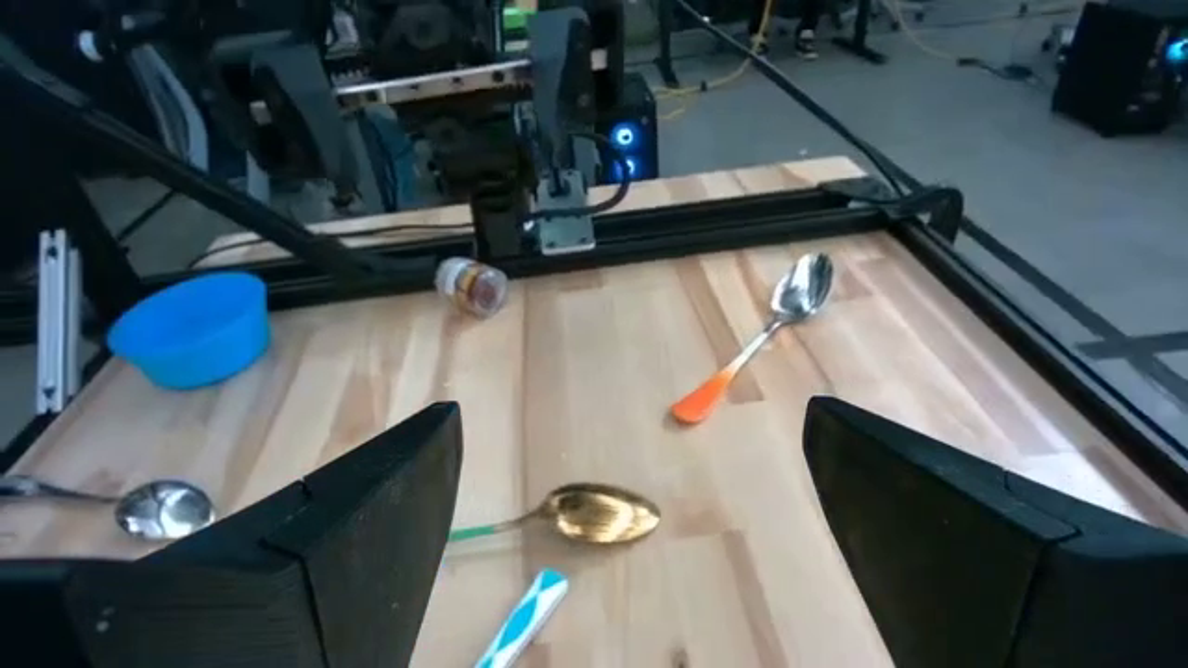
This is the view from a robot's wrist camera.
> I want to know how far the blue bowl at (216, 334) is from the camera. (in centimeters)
Approx. 46.6 cm
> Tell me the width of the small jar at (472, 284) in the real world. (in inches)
Approx. 1.6 in
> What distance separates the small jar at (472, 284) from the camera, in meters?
Approx. 0.510 m
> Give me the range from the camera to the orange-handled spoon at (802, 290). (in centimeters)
Approx. 47.2 cm
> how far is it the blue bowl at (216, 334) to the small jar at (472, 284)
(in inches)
Approx. 7.9 in
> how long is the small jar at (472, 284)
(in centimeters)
Approx. 6.4 cm
